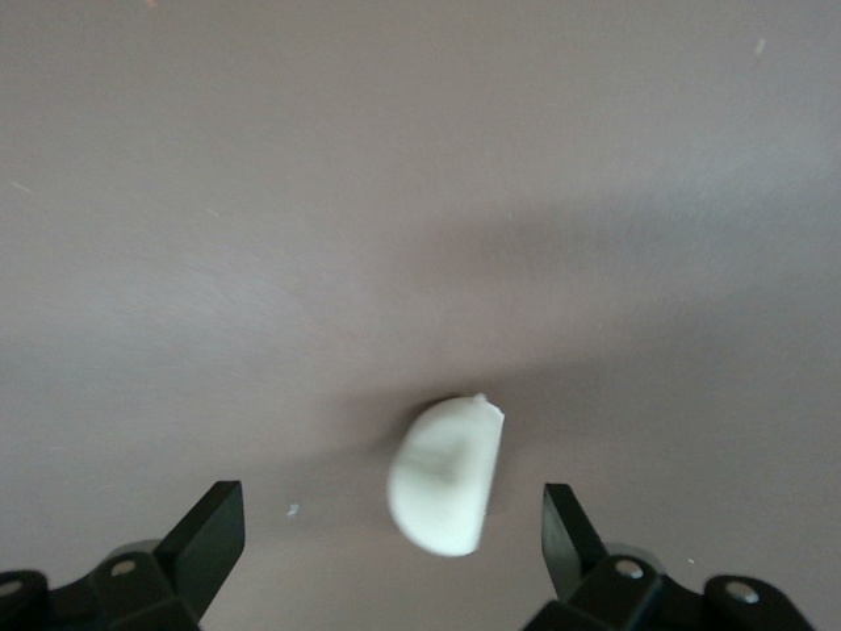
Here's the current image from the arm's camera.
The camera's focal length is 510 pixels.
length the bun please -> ~6.7 cm
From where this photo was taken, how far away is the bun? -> ~21.2 cm
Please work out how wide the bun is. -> ~4.4 cm
